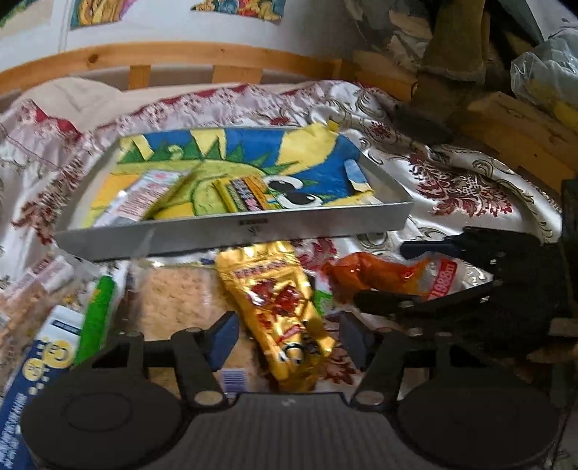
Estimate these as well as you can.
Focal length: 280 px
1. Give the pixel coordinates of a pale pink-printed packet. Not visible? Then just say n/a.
147,194
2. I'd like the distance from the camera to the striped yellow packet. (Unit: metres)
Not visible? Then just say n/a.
around 0.280 m
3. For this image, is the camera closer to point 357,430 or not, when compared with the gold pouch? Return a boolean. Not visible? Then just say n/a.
true
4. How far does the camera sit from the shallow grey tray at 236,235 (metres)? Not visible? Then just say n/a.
around 0.226 m
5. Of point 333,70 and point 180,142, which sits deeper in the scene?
point 333,70
